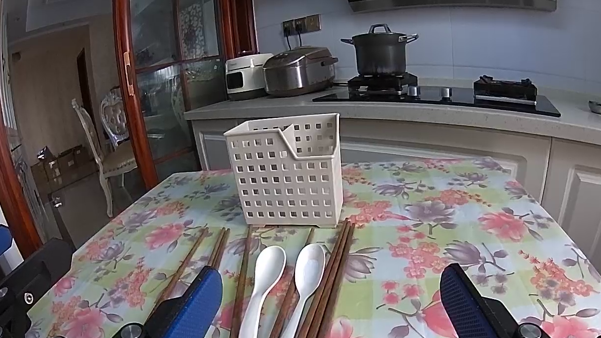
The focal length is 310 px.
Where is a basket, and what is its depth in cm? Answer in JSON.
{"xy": [288, 172], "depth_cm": 40.4}
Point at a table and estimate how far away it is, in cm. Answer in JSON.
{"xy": [478, 259], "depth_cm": 33.3}
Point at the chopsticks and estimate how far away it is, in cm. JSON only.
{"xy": [325, 298], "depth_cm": 29.9}
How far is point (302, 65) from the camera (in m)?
1.23
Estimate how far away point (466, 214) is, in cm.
43.2
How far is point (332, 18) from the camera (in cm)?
139.4
